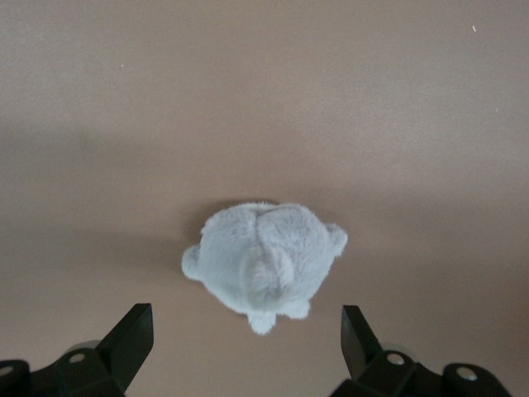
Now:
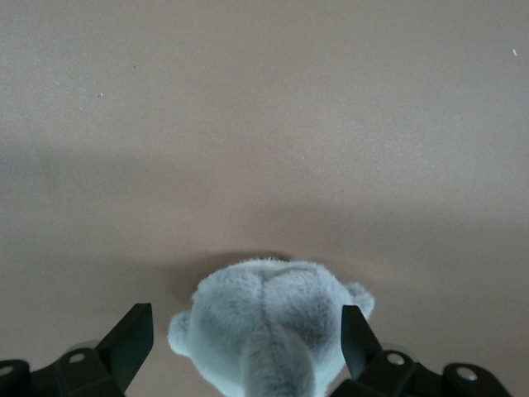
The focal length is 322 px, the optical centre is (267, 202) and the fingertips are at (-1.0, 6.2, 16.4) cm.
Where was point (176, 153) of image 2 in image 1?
[185, 116]
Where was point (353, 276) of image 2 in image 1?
[332, 219]
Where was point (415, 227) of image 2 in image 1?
[385, 181]
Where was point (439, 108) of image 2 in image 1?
[407, 78]
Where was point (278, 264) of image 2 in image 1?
[269, 206]
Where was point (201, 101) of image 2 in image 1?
[205, 71]
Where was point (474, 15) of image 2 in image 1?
out of view
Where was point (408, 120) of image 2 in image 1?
[381, 88]
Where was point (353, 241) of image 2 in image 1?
[333, 191]
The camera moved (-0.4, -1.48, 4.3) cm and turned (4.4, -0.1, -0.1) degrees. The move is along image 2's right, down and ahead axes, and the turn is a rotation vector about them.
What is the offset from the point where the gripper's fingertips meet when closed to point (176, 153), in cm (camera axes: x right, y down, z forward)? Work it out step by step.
In image 1: (185, 116)
Lens distortion: small
Corrected for the turn = (185, 116) rotated by (-4.4, 0.1, 0.1) degrees = (187, 142)
Disparity in x = 187 − 176 = 11 px
Pixels from centre = 187 − 267 = -80 px
Depth = (focal length × move right − pixels from centre × move ahead) ÷ disparity = (322 × (-0.4) − (-80) × 4.3) ÷ 11 = (-128.8 − (-344)) ÷ 11 = 215.2 ÷ 11 = 19.6 cm
Right of the camera = (x − centre x) × depth ÷ focal length = (176 − 267) × 19.6 ÷ 322 = -5.5 cm
Down from the camera = (y − centre y) × depth ÷ focal length = (153 − 202) × 19.6 ÷ 322 = -3.0 cm
From the fingertips = (right, down, depth) − fingertips = (-5.5, -3.0, 19.6) − (-1.0, 6.2, 16.4) = (-4.5, -9.2, 3.2) cm
Between the fingers? no
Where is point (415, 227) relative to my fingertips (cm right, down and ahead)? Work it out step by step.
In image 1: (385, 181)
Lens distortion: small
Corrected for the turn = (385, 181) rotated by (-4.4, 0.1, 0.1) degrees = (385, 206)
Disparity in x = 385 − 415 = -30 px
Pixels from centre = 385 − 267 = 118 px
Depth = (focal length × move right − pixels from centre × move ahead) ÷ disparity = (322 × (-0.4) − 118 × 4.3) ÷ (-30) = (-128.8 − 507.4) ÷ (-30) = -636.2 ÷ (-30) = 21.2 cm
Right of the camera = (x − centre x) × depth ÷ focal length = (415 − 267) × 21.2 ÷ 322 = 9.7 cm
Down from the camera = (y − centre y) × depth ÷ focal length = (227 − 202) × 21.2 ÷ 322 = 1.6 cm
From the fingertips = (right, down, depth) − fingertips = (9.7, 1.6, 21.2) − (-1.0, 6.2, 16.4) = (10.7, -4.6, 4.8) cm
Between the fingers? no
